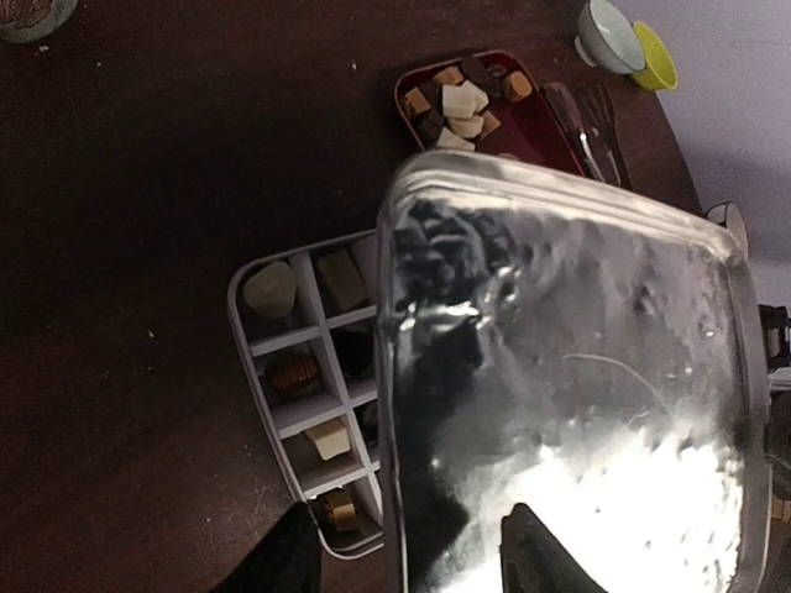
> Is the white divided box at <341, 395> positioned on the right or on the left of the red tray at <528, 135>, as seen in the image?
left
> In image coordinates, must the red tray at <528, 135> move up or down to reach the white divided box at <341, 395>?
down
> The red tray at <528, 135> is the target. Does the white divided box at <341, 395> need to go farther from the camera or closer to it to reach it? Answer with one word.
farther
